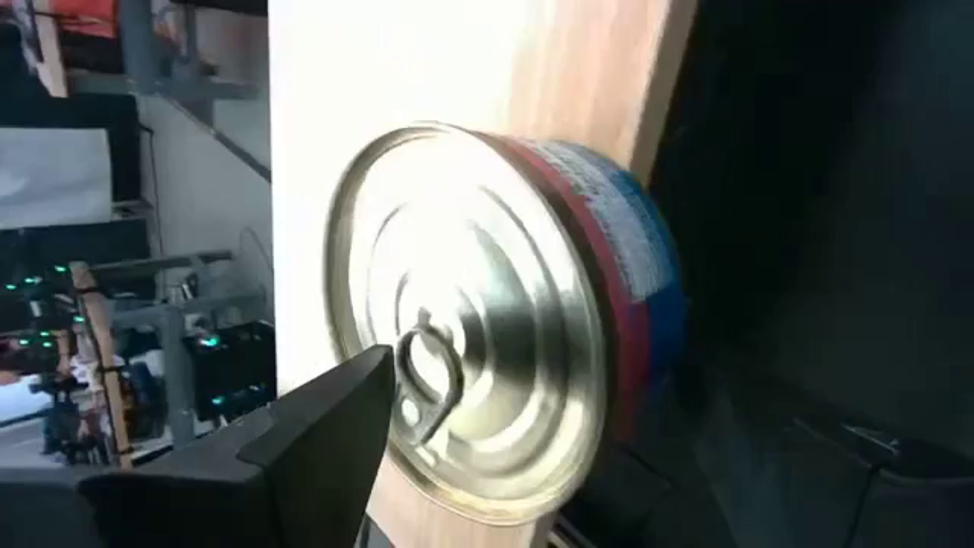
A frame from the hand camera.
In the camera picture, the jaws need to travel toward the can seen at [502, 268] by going up.
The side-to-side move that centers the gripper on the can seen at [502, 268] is 0.8 cm to the left.
